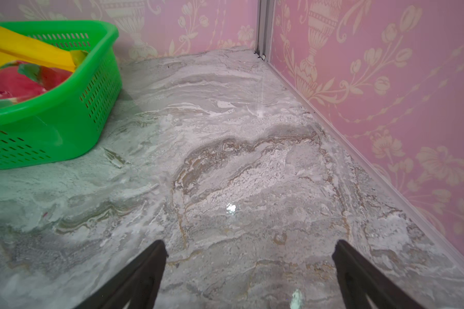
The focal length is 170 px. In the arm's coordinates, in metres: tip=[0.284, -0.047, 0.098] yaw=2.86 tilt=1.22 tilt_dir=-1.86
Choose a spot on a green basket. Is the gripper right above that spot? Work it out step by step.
Green basket: at (67, 112)
Going straight down, the gripper lands at: (247, 280)
Gap right in the picture ≈ -0.209 m
Gap up in the picture ≈ 0.136 m
Picture right, in the arm's axes = (cos(yaw), sin(yaw)) = (cos(2.86), sin(2.86)) = (-0.961, 0.278)
Picture up, in the arm's axes = (-sin(yaw), cos(yaw)) = (-0.278, -0.961)
Move = gap right * picture right + gap up * picture up = -0.209 * (-0.961, 0.278) + 0.136 * (-0.278, -0.961) = (0.163, -0.189) m
Target = tip + move = (0.284, -0.047) + (0.163, -0.189) = (0.447, -0.236) m
Length of the move = sqrt(0.163^2 + (-0.189)^2) = 0.250 m
Lined up (within 0.02 m)? 0.250 >= 0.02, so no
